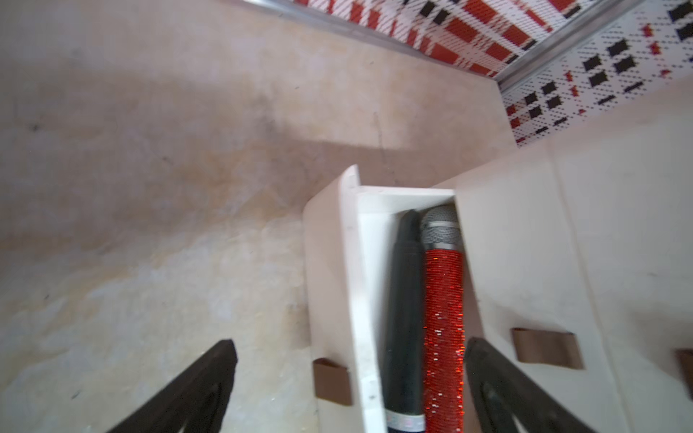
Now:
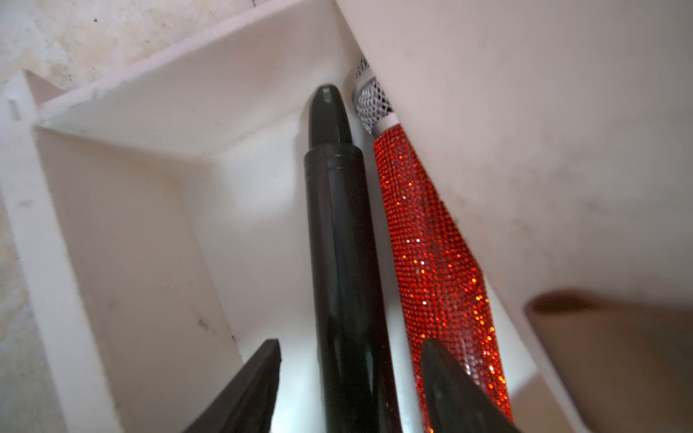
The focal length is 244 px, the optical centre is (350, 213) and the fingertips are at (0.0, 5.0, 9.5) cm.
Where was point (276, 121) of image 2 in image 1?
[383, 212]
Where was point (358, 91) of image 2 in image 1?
[433, 225]
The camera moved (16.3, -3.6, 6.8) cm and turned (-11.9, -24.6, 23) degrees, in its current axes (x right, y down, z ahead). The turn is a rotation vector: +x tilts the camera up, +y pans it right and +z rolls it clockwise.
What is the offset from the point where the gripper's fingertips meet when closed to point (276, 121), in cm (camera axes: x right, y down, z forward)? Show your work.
In image 1: (383, 212)
Lens distortion: small
Without the rotation = (383, 212) rotated by (11.9, 24.6, -23) degrees = (489, 117)
Disparity in x = 489 - 276 = 213 px
Pixels from centre = 489 - 350 = 139 px
Depth = (focal length * move right - pixels from centre * move ahead) / disparity = (244 * 16.3 - 139 * 6.8) / 213 = (3977.2 - 945.2) / 213 = 3032 / 213 = 14.2 cm
Right of the camera ≈ -4.3 cm
Down from the camera ≈ -5.1 cm
From the fingertips = (right, down, depth) - fingertips = (-4.3, -5.1, 14.2) - (0.0, 5.0, 9.5) = (-4.3, -10.1, 4.7) cm
Would the fingertips close on that exact spot? no
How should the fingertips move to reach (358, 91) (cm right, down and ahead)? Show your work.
In image 1: (433, 225)
Lens distortion: small
Without the rotation = (433, 225) rotated by (11.9, 24.6, -23) degrees = (568, 99)
Disparity in x = 568 - 358 = 210 px
Pixels from centre = 568 - 350 = 218 px
Depth = (focal length * move right - pixels from centre * move ahead) / disparity = (244 * 16.3 - 218 * 6.8) / 210 = (3977.2 - 1482.4) / 210 = 2494.8 / 210 = 11.9 cm
Right of the camera ≈ 0.4 cm
Down from the camera ≈ -5.6 cm
From the fingertips = (right, down, depth) - fingertips = (0.4, -5.6, 11.9) - (0.0, 5.0, 9.5) = (0.4, -10.6, 2.4) cm
Would the fingertips close on that exact spot? no
